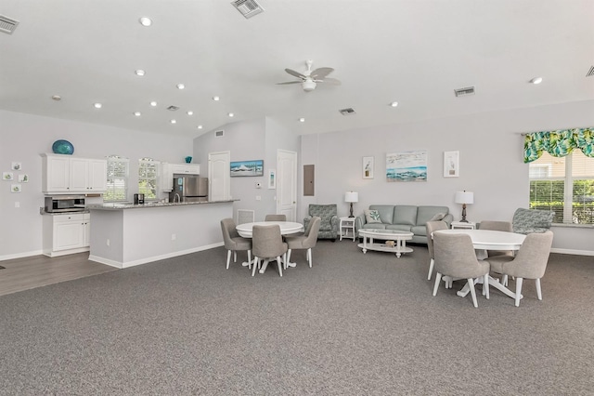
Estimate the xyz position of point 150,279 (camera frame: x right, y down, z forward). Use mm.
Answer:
(-2112, 1173, 4422)

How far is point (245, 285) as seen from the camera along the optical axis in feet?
13.6

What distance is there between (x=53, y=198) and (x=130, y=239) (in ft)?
7.74

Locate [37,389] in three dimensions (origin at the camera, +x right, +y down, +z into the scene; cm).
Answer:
(-169, 125, 200)

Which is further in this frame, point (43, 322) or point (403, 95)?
point (403, 95)

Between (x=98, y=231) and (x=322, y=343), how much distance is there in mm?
4841

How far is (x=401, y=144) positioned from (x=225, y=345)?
652 cm

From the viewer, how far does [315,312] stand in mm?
3256

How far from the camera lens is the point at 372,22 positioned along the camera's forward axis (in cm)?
397

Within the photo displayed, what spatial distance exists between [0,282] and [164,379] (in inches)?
156

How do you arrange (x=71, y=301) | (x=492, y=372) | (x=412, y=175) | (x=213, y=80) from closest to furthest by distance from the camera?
(x=492, y=372) → (x=71, y=301) → (x=213, y=80) → (x=412, y=175)

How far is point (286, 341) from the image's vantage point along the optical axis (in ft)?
8.65

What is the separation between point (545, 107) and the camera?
20.1 feet

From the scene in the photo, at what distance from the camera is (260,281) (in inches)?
172

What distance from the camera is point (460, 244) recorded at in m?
3.34

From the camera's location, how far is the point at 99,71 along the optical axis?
4898 millimetres

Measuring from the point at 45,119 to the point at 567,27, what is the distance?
8.90 metres

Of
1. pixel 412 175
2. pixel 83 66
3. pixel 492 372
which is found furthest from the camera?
pixel 412 175

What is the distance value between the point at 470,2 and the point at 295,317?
4.07 meters

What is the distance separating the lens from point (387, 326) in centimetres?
292

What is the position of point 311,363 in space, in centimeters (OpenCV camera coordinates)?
(11, 125, 232)

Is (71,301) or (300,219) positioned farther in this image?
(300,219)

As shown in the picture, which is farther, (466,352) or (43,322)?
(43,322)
